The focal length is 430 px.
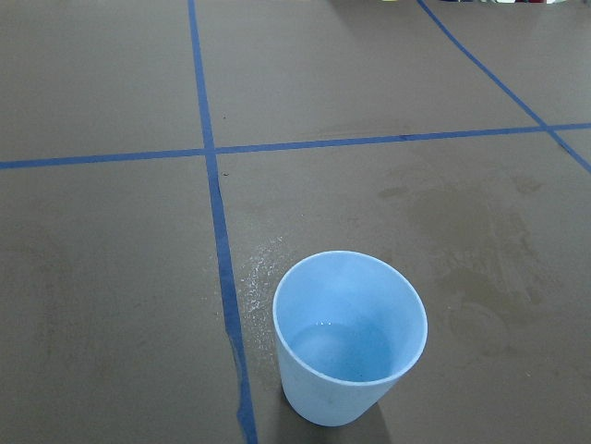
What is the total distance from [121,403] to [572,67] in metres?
0.731

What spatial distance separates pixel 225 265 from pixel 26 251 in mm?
150

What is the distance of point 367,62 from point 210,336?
45.6 centimetres

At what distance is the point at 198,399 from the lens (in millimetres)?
255

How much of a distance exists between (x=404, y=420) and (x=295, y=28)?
57.8cm

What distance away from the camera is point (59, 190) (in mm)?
368

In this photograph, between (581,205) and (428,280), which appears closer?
(428,280)

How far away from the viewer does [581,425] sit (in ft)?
0.863

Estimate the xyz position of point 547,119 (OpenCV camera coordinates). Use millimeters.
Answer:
(310, -124, 525)

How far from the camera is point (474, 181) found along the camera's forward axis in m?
0.425

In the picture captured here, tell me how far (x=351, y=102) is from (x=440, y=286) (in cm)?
27.0

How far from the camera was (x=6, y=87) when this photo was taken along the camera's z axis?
18.72 inches

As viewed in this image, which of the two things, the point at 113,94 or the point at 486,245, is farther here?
the point at 113,94

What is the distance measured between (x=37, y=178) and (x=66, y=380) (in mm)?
202

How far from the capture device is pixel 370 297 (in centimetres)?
25.2

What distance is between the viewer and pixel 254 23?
0.651 metres

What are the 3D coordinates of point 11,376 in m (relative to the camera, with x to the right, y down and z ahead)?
(-0.171, 0.094, 0.255)

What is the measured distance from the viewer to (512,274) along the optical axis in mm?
345

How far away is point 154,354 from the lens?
0.894ft

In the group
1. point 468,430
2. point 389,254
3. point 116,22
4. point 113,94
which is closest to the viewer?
point 468,430

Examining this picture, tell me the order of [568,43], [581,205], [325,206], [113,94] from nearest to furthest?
[325,206] < [581,205] < [113,94] < [568,43]

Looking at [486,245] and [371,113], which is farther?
[371,113]

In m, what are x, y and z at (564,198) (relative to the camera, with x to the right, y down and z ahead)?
(0.265, -0.022, 0.419)
